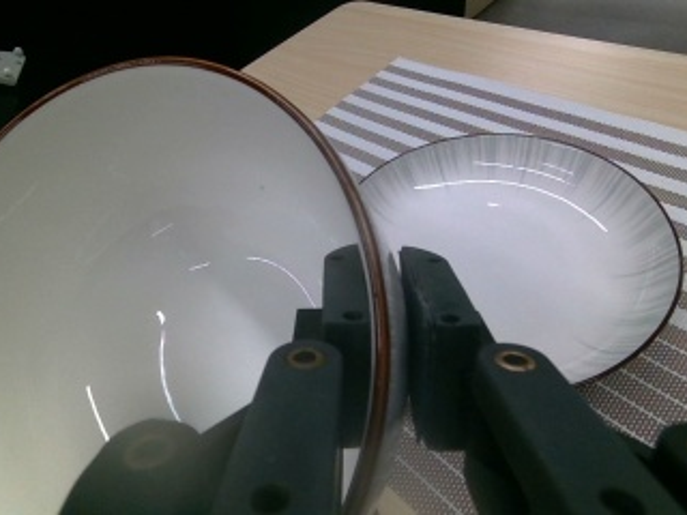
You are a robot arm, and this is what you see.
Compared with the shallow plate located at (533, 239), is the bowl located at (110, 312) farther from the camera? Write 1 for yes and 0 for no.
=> 0
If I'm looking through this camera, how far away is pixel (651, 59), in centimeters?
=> 37.5 cm, roughly.
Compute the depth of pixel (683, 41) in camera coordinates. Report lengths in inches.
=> 57.4 in from the camera.
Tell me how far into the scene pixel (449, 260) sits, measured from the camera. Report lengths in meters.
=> 0.280 m or so.
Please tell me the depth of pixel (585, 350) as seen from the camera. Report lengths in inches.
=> Pixel (585, 350) sits about 8.8 in away.
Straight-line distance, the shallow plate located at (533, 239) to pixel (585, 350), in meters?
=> About 0.080 m, straight-line.
